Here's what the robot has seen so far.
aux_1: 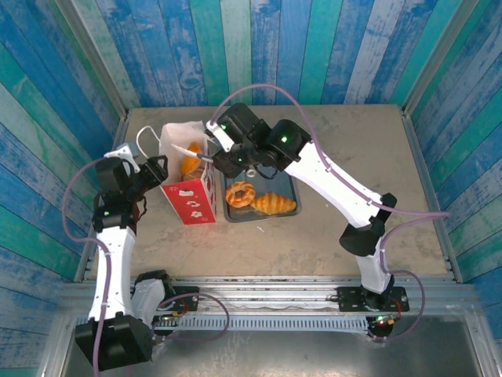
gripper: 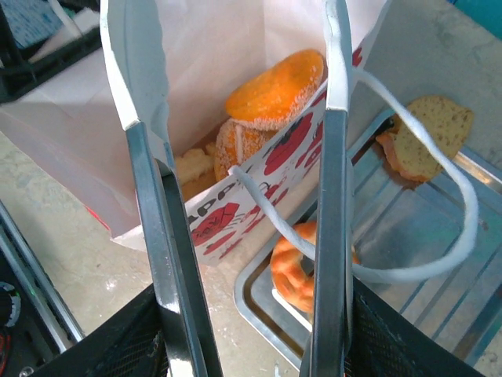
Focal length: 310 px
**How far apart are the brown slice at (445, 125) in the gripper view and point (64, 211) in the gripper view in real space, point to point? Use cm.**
51.5

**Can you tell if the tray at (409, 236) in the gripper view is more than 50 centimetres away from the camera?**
No.

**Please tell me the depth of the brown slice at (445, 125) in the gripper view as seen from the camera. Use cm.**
38.4

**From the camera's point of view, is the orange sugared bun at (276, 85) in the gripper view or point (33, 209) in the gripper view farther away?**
point (33, 209) in the gripper view

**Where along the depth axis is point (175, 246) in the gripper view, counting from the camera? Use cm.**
8.3

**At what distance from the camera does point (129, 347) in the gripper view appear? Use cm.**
6.9

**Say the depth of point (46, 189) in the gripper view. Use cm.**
43.1

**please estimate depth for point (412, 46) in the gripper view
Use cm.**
45.7

